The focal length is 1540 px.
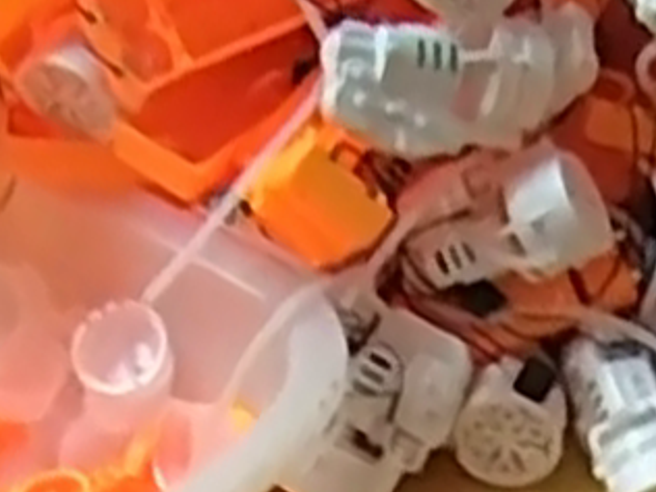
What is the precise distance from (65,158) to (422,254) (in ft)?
0.380

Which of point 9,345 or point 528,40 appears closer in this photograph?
point 528,40

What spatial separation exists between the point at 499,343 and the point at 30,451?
0.513 ft

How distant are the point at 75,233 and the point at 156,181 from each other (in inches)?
1.85

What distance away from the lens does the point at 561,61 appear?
1.574ft

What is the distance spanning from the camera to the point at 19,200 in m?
0.523

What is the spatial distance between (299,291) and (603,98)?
12.6 centimetres

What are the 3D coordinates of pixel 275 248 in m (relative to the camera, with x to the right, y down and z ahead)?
(-0.015, 0.001, 0.457)

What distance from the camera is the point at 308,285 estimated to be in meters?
0.455

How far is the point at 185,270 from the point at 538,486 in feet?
0.439

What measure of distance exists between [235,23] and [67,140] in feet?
0.215

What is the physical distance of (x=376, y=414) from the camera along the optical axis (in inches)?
18.94

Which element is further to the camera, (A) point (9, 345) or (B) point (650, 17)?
(A) point (9, 345)

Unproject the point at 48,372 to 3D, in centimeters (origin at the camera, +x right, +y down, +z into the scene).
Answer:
(-9.1, 4.2, 51.4)

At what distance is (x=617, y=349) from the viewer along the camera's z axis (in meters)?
0.483

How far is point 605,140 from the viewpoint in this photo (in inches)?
19.84

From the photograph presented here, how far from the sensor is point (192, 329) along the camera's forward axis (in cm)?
48.5

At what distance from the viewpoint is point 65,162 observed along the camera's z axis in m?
0.493

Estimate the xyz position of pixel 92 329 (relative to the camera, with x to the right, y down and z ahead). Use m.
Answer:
(-0.073, 0.026, 0.488)

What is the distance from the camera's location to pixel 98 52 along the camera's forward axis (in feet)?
1.510
